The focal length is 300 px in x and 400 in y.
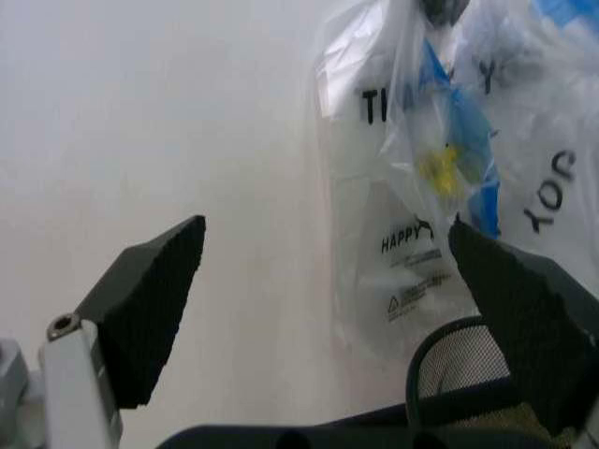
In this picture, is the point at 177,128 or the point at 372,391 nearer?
the point at 177,128

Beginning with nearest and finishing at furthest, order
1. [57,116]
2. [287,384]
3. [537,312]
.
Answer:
[537,312] → [57,116] → [287,384]

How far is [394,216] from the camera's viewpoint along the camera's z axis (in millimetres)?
405

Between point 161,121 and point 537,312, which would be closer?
point 537,312

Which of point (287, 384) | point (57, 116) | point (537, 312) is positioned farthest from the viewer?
point (287, 384)

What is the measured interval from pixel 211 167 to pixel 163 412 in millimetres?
286

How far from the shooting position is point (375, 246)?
405mm

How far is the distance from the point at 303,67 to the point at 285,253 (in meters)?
0.184

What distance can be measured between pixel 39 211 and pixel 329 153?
0.356 meters

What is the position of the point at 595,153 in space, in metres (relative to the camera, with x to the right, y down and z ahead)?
(0.412, -0.075, 0.412)

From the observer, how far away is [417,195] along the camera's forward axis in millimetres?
395

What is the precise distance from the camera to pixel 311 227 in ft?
1.381

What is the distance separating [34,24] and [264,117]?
10.06 inches

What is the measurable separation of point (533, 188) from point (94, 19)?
22.01 inches

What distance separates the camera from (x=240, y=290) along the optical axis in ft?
1.397

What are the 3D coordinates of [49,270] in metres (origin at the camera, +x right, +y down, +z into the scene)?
(-0.314, 0.042, 0.383)

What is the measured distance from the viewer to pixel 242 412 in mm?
470

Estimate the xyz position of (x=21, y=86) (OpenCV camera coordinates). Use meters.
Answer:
(-0.305, -0.117, 0.335)

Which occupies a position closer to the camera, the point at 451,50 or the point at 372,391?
the point at 451,50

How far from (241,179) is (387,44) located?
21.6cm

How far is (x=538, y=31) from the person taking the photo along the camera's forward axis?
1.208 feet

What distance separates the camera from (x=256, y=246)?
41.6 cm

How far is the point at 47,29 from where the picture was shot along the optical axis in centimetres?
32.6
